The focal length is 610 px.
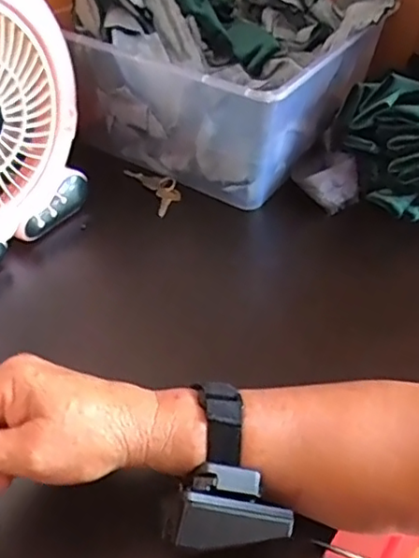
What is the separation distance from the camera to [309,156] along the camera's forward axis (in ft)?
2.411

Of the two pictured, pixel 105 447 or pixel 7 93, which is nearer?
pixel 105 447

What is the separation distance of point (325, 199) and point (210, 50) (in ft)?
0.655

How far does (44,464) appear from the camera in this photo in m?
0.313

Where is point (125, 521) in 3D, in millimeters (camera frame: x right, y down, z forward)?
(-52, 150, 380)

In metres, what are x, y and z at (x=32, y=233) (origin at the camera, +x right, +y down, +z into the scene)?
(-0.166, -0.043, 0.562)

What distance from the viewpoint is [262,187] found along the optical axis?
618 mm

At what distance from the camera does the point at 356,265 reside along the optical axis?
0.563 meters

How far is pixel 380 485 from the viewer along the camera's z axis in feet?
1.142

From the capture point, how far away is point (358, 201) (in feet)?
2.069

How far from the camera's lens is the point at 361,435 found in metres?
0.354

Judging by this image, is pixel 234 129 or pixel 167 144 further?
pixel 167 144

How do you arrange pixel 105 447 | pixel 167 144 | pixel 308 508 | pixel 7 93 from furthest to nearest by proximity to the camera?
pixel 167 144 → pixel 7 93 → pixel 308 508 → pixel 105 447

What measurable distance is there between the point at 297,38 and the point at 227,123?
15.7 centimetres

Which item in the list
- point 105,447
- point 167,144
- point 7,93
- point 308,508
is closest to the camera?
point 105,447

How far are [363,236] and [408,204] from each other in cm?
6.6

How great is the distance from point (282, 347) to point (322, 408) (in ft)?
0.563

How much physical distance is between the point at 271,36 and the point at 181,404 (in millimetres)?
437

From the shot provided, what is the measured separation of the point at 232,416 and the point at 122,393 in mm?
64

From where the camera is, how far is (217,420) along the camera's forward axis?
0.348 meters

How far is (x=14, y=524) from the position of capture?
374 mm

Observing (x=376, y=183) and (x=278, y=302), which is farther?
(x=376, y=183)

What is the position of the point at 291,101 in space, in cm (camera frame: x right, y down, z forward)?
(7.4, -16.1, 54.4)
